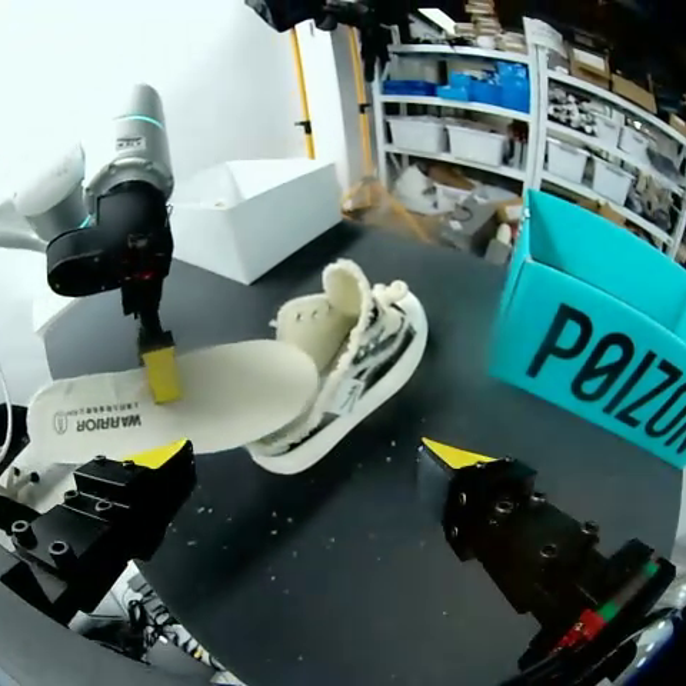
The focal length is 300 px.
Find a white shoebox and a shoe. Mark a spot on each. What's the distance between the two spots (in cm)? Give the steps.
White shoebox: at (243, 213), depth ≈ 43.1 cm
Shoe: at (360, 332), depth ≈ 23.5 cm
Offset in the image plane ≈ 23.4 cm
Depth offset = 43.1 − 23.5 = 19.6 cm
Total distance = √(offset in the image plane² + depth offset²) = √(23.4² + 19.6²) = 30.5 cm
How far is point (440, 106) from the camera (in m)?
1.675
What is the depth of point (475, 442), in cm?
25.7
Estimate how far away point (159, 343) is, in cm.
19.7
